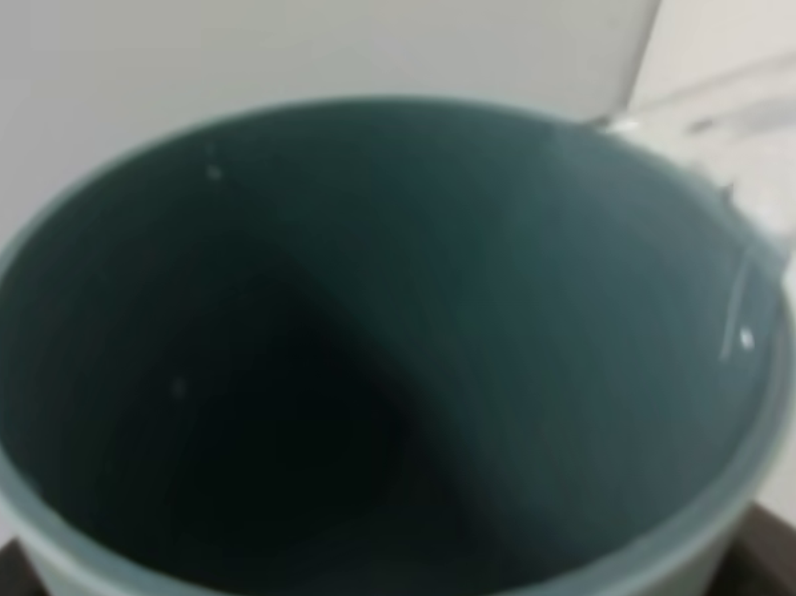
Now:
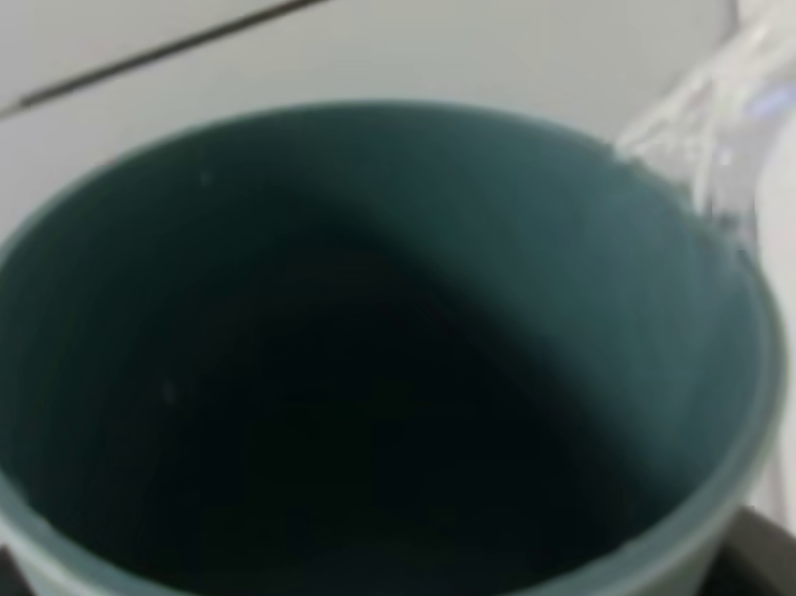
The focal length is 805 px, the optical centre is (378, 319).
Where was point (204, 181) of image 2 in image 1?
moved
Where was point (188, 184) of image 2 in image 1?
moved
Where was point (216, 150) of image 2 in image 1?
moved
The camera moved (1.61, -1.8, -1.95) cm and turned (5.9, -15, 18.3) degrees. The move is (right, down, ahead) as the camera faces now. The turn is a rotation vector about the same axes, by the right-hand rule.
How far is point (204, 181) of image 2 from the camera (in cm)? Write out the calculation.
Match in image 1: it moved, so can't triangulate
Depth ≈ 11.7 cm
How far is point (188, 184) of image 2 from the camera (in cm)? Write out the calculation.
Match in image 1: it moved, so can't triangulate
Depth ≈ 11.5 cm
